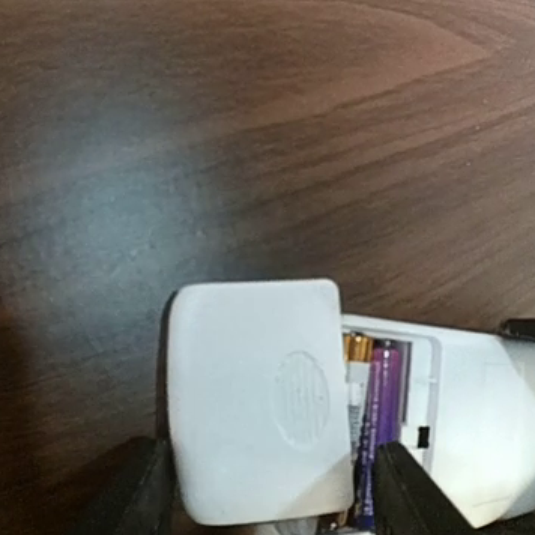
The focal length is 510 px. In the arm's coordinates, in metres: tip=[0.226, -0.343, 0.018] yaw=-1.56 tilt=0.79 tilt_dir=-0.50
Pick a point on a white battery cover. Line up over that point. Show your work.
White battery cover: at (254, 392)
Spot straight below the gripper: (272, 466)
Error right in the image ≈ -0.005 m
Error up in the image ≈ 0.015 m
Image right, in the arm's axes = (cos(yaw), sin(yaw)) = (cos(-1.56), sin(-1.56)) = (0.011, -1.000)
Image up, in the arm's axes = (-sin(yaw), cos(yaw)) = (1.000, 0.011)
Move = error right * image right + error up * image up = -0.005 * (0.011, -1.000) + 0.015 * (1.000, 0.011) = (0.015, 0.005) m
Target = tip + move = (0.226, -0.343) + (0.015, 0.005) = (0.241, -0.338) m
Distance to move = sqrt(0.015^2 + 0.005^2) = 0.016 m
Already lined up (within 0.02 m)? 0.016 < 0.02, so yes
